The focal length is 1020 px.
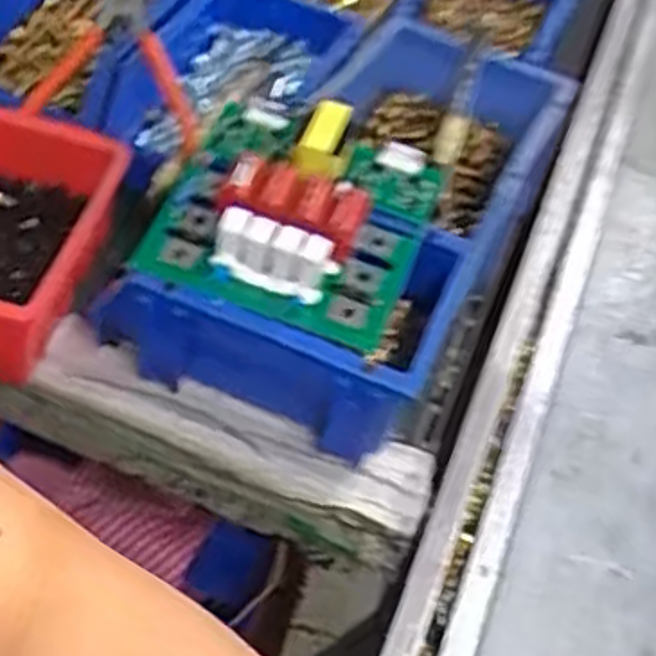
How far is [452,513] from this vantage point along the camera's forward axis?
1.688 feet

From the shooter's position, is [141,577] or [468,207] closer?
[141,577]

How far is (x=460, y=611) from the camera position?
1.579 feet

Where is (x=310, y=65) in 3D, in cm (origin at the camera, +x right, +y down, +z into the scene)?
(-1.2, -16.6, 65.9)

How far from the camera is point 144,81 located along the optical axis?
1.880ft

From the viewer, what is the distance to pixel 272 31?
2.191 ft

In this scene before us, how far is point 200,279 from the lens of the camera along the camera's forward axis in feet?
1.481

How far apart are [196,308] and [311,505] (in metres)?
0.106

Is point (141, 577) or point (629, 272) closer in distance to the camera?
point (141, 577)

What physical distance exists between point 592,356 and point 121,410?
0.962 ft

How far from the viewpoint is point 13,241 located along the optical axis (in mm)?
535

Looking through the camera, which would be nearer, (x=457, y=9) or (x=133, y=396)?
(x=133, y=396)

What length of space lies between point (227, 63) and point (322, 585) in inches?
13.10

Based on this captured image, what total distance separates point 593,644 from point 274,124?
0.964ft

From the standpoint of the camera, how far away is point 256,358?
0.488 meters

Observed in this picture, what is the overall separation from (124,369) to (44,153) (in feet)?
0.428

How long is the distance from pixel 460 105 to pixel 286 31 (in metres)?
0.123

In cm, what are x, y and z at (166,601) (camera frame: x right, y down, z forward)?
(-4.9, 8.3, 30.4)

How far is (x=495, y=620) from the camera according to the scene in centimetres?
47.9

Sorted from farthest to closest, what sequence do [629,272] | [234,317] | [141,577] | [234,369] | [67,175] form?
[629,272] > [67,175] > [234,369] > [234,317] > [141,577]

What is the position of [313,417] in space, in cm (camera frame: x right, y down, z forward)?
(-0.7, 4.4, 49.5)

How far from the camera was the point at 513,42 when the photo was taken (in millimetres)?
719

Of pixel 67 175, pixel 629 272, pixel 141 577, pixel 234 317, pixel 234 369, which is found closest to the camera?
pixel 141 577
